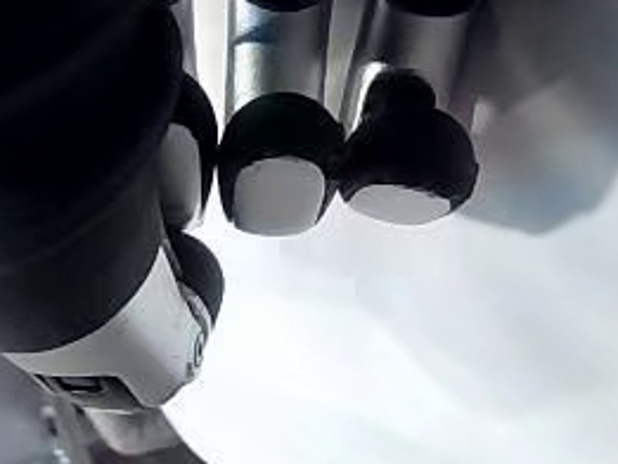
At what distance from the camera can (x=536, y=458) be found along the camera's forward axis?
0.195 meters

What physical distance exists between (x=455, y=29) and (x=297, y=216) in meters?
0.038

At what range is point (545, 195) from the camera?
0.506ft

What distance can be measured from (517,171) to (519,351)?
1.95 inches

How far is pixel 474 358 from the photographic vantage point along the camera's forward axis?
19.3 cm

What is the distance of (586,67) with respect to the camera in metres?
0.134

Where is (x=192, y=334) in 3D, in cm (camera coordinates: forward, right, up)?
(11.8, -1.9, -1.7)

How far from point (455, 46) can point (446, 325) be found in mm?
90

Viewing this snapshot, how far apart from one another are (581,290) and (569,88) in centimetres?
4.6

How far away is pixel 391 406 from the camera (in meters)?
0.229

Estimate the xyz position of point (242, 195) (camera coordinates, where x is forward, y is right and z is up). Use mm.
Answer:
(111, -10, 6)

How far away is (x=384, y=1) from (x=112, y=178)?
0.220ft

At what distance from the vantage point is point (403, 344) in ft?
0.686

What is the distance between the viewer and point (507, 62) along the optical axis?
14.2 centimetres

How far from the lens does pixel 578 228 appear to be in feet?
0.504

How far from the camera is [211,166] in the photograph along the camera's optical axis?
112 millimetres

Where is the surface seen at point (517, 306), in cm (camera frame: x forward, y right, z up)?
(17.5, 4.7, -1.7)
